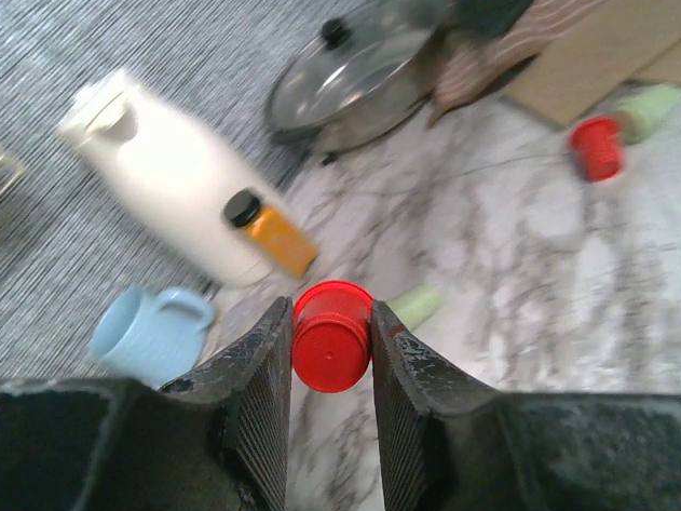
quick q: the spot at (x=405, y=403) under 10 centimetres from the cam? yes
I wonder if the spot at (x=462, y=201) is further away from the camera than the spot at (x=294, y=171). no
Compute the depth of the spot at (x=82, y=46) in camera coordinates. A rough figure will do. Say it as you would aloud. forty-seven centimetres
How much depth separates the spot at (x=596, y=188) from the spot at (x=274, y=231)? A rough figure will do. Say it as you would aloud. nine centimetres
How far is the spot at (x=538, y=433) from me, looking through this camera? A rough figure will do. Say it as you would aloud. three centimetres
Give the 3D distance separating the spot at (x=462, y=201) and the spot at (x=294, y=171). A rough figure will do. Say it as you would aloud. twenty-nine centimetres
